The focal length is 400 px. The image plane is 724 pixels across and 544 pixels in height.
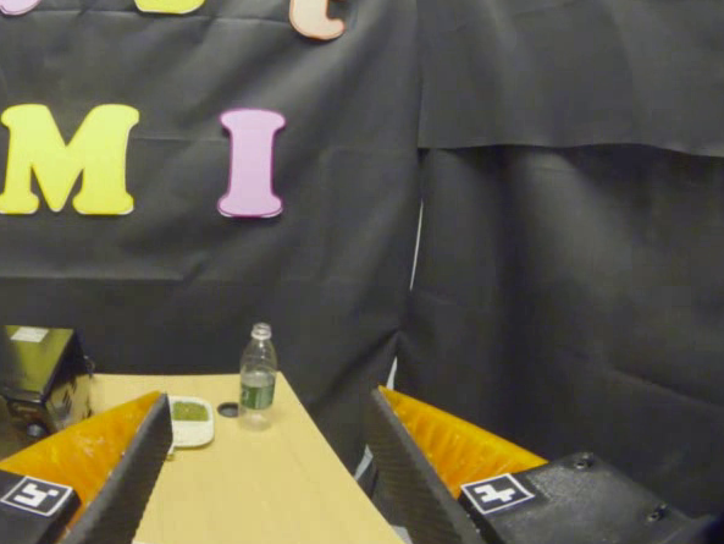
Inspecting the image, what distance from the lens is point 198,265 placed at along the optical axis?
2.855ft

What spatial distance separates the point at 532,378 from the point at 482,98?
70.8 centimetres

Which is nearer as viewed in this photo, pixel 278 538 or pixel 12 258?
pixel 278 538

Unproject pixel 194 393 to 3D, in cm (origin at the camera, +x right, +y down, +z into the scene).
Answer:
(-31.1, 27.6, 68.0)

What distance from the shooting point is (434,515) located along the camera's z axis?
82 mm

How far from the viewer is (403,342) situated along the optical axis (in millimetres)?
1099

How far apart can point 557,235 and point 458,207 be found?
30.4 cm

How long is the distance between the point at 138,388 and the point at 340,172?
0.76m

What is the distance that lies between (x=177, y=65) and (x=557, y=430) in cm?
125.0

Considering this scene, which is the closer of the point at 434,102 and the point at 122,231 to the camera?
the point at 122,231

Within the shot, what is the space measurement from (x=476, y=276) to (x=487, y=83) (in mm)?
518

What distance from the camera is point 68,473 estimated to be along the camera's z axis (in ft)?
0.23

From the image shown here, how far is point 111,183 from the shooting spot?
742 mm

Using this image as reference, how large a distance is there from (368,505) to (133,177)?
881 millimetres

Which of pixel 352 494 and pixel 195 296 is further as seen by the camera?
pixel 195 296

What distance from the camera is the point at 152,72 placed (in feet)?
2.36

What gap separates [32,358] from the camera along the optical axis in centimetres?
36.5

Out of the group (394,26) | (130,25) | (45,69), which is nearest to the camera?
(45,69)

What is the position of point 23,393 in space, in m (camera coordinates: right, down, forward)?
(-0.362, 0.170, 0.296)

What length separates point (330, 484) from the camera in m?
0.50

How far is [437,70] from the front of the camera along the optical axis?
955mm

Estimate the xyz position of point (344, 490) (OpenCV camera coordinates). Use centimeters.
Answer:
(-0.2, 36.3, 49.3)

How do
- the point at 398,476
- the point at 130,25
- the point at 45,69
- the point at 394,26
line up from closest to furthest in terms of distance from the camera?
the point at 398,476 → the point at 45,69 → the point at 130,25 → the point at 394,26
